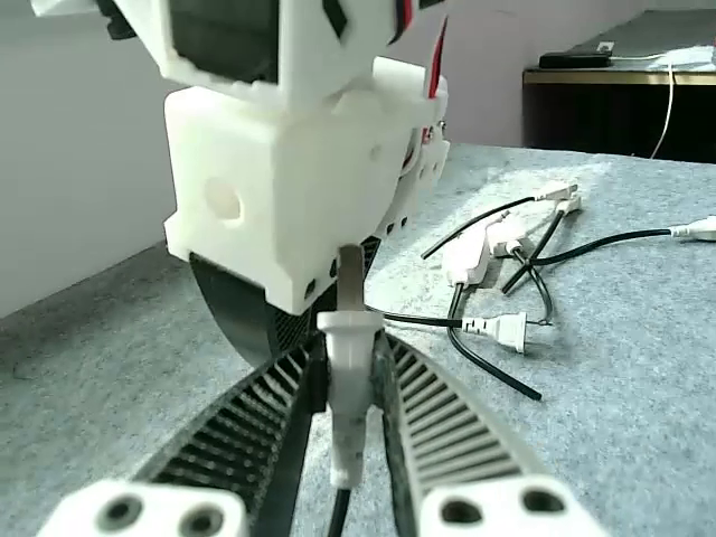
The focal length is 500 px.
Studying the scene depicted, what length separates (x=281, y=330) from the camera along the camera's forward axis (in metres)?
0.140

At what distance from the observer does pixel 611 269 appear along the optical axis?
373mm

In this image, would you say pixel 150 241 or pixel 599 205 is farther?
pixel 150 241

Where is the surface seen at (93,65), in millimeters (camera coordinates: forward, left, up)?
(439, 230, 176)

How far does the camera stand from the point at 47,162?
428mm

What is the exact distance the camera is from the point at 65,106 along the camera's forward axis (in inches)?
16.90

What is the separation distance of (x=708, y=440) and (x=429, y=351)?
14.8 cm

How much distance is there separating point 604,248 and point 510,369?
0.538 ft

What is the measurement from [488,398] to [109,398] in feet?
0.763

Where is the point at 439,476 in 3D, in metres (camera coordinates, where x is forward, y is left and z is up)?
(0.082, -0.013, -0.034)

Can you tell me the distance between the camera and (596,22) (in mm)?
1219

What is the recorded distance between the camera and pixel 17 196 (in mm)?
416

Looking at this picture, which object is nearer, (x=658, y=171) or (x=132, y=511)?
(x=132, y=511)

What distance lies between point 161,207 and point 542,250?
1.206 ft

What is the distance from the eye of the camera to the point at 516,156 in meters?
0.601

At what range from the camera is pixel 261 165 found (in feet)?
0.342

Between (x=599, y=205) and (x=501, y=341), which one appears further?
(x=599, y=205)
